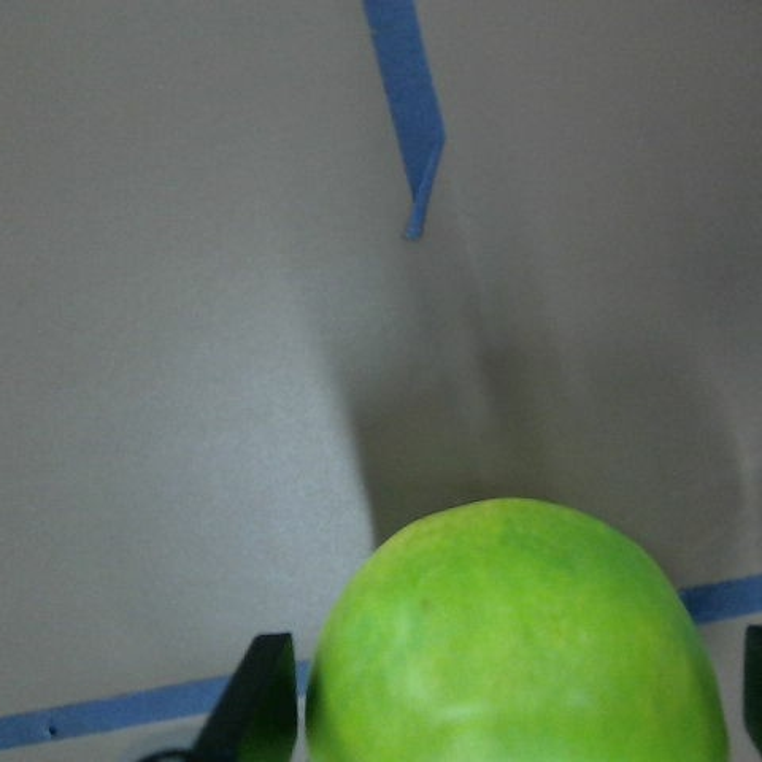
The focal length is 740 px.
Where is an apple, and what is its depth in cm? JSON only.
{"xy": [508, 631], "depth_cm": 11.9}
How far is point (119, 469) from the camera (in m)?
0.177
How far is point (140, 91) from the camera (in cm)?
15.5
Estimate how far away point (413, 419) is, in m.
0.168
